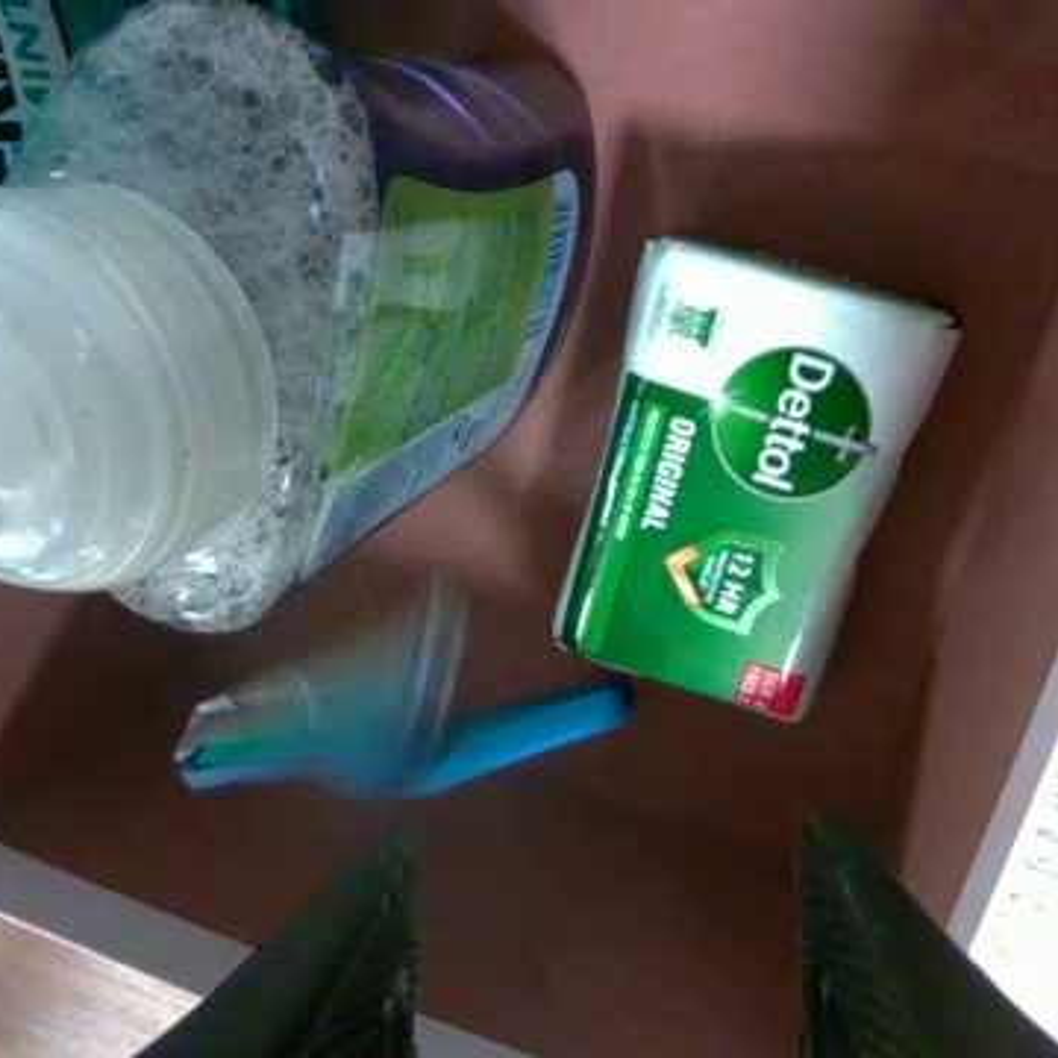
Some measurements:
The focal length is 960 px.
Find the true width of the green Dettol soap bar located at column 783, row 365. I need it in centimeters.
About 5.1 centimeters
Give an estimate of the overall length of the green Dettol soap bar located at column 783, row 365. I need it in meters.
About 0.085 meters
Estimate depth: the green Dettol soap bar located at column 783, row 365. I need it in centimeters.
About 16.8 centimeters
